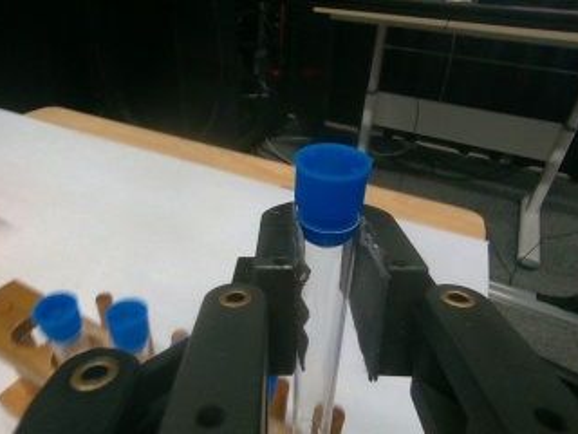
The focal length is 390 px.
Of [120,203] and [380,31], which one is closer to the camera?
[120,203]

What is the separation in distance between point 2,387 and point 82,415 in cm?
28.1

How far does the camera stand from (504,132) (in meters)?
1.556

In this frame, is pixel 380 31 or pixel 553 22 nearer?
pixel 553 22

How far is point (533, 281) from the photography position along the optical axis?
4.293 feet

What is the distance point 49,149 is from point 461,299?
2.063 feet

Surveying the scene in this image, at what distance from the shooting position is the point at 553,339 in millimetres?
1088

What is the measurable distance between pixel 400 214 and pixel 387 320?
0.437 metres

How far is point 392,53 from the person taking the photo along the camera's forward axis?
1803mm

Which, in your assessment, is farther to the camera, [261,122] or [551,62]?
[261,122]

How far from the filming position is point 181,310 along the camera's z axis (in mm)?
322

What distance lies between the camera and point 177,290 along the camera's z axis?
0.342 meters

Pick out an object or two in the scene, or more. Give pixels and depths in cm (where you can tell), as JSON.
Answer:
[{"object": "blue cap", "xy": [333, 188], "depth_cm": 7.3}, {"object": "clear tube", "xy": [320, 308]}]

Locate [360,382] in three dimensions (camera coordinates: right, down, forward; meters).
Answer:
(0.050, 0.116, 0.276)

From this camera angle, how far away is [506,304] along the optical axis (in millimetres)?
1196

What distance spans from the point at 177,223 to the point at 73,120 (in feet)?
1.403

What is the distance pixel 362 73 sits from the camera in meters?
2.109

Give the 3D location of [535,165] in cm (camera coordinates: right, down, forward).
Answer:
(122.5, -25.6, 195.3)
